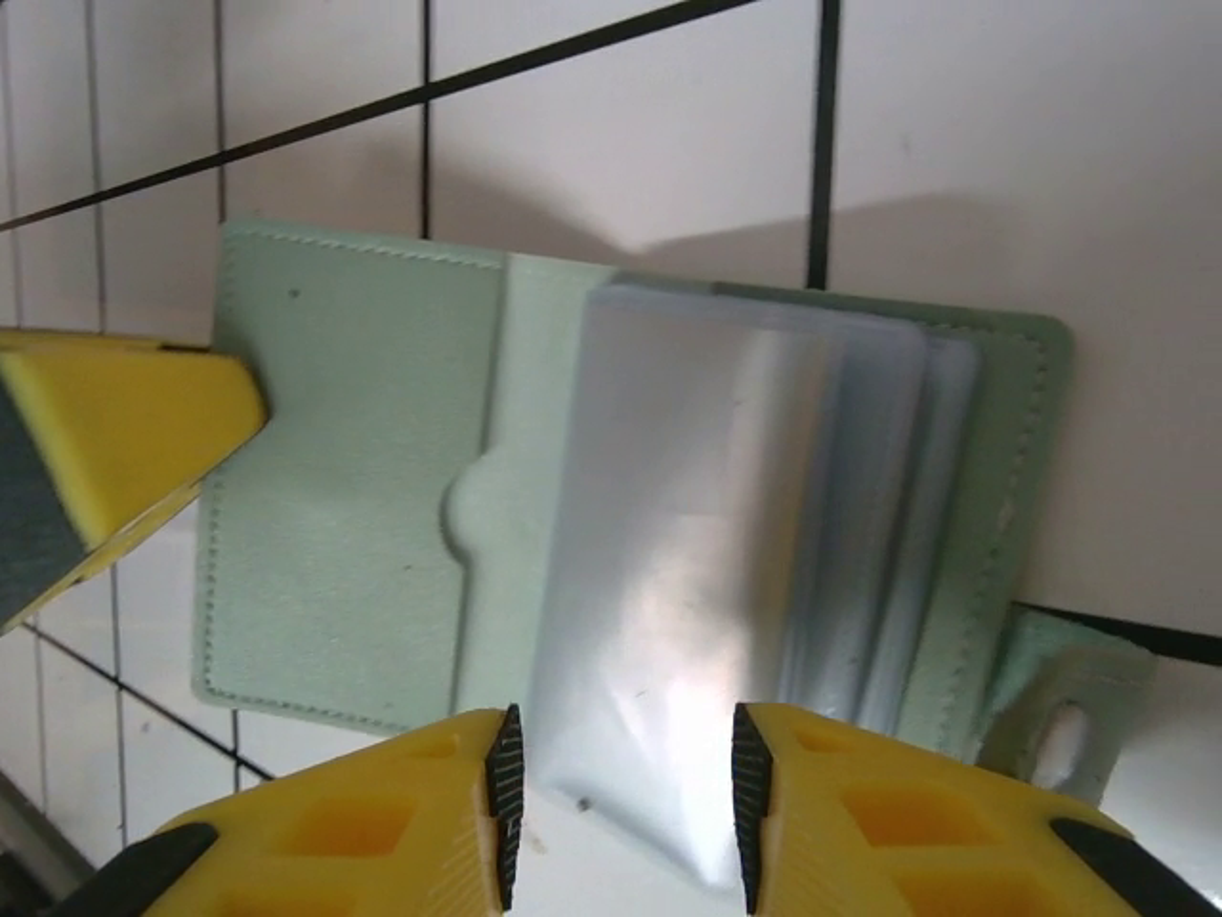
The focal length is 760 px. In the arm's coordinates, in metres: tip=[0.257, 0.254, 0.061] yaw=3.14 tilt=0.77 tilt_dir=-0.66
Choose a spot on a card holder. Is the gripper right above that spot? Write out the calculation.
Card holder: at (344, 516)
Going straight down, the gripper lands at: (732, 689)
Gap right in the image ≈ -0.086 m
Gap up in the image ≈ 0.024 m
Image right, in the arm's axes = (cos(yaw), sin(yaw)) = (cos(3.14), sin(3.14)) = (-1.000, 0.002)
Image up, in the arm's axes = (-sin(yaw), cos(yaw)) = (-0.002, -1.000)
Move = gap right × image right + gap up × image up = -0.086 × (-1.000, 0.002) + 0.024 × (-0.002, -1.000) = (0.086, -0.024) m
Goal = tip + move = (0.257, 0.254) + (0.086, -0.024) = (0.343, 0.230) m
Distance to move = √(0.086² + (-0.024)²) = 0.089 m
Lined up (within 0.02 m)? 0.089 ≥ 0.02, so no
